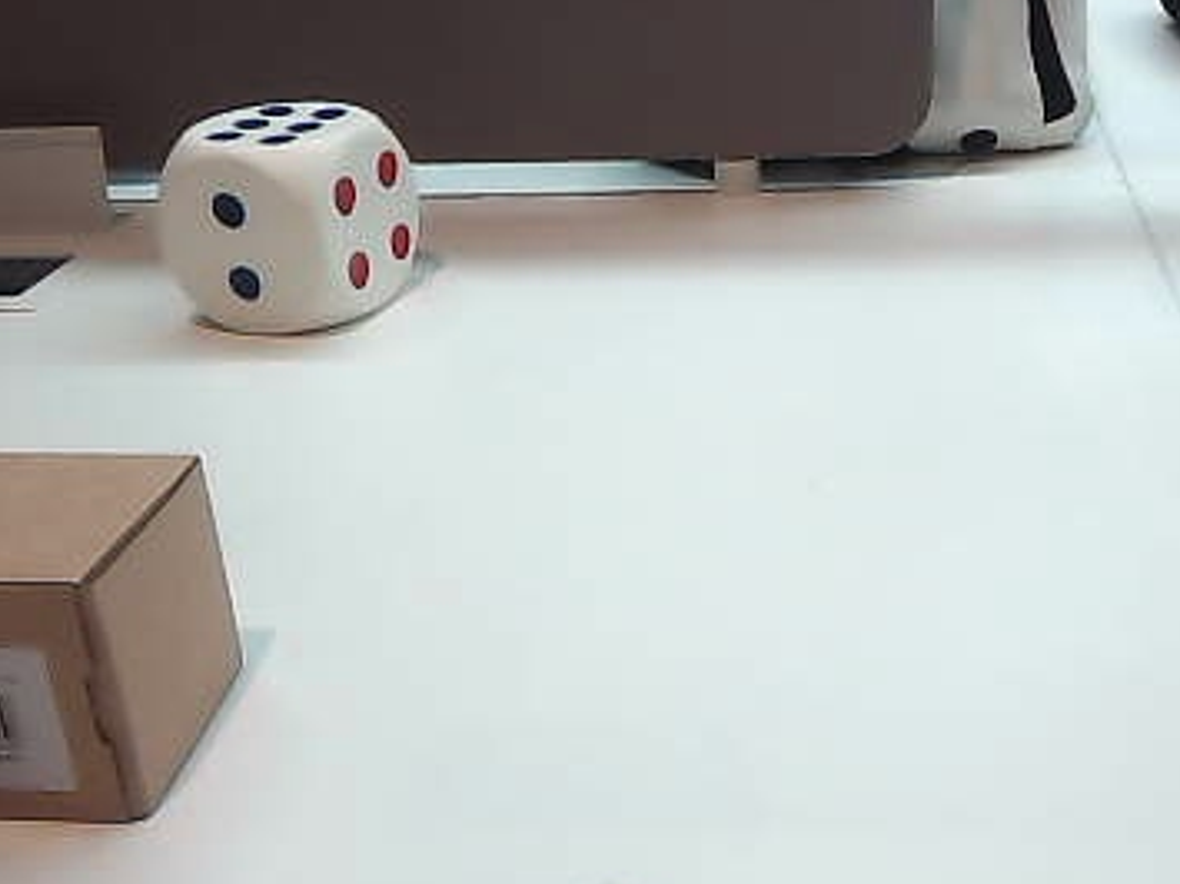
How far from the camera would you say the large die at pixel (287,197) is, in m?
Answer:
Roughly 0.61 metres.
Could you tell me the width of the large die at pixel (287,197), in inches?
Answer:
Roughly 4 inches.
